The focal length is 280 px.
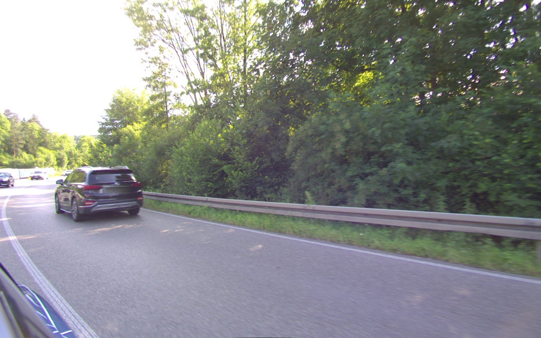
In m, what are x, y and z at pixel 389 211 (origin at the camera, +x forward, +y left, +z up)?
(6.60, -2.89, -0.99)

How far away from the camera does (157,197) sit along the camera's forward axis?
26.6 feet

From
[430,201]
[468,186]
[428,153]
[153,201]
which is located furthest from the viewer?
[153,201]

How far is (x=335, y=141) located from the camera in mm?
7999

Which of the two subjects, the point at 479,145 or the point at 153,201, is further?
the point at 153,201

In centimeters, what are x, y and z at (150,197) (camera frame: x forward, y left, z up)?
(791, 328, -79)

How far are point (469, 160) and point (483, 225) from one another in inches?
98.8

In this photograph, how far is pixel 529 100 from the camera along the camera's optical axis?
637cm

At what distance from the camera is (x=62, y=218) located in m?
9.38

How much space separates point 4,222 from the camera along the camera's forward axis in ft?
29.6

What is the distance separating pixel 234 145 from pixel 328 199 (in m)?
5.69

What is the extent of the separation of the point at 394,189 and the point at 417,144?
232 cm

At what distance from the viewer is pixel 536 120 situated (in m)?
5.42

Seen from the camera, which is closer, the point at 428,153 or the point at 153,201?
the point at 428,153

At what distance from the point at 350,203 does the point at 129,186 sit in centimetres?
605

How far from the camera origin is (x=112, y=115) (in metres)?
36.9

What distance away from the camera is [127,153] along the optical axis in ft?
79.7

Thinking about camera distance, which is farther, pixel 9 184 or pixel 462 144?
pixel 9 184

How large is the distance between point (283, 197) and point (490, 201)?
5.82m

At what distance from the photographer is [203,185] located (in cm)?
1118

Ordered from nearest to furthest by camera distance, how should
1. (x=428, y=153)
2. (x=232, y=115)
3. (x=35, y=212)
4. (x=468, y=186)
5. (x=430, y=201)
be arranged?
(x=468, y=186) → (x=430, y=201) → (x=428, y=153) → (x=35, y=212) → (x=232, y=115)

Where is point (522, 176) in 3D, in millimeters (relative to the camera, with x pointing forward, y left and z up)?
(5531, -5036, -155)

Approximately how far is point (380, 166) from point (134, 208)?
21.7 ft
